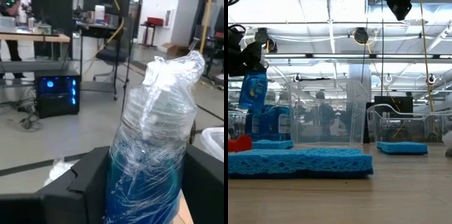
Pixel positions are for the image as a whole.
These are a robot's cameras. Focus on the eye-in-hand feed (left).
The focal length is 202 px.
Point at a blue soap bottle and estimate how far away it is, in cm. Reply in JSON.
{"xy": [154, 147], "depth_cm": 7.8}
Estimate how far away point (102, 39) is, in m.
2.753
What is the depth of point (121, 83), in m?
3.568
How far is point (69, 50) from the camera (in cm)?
251.7
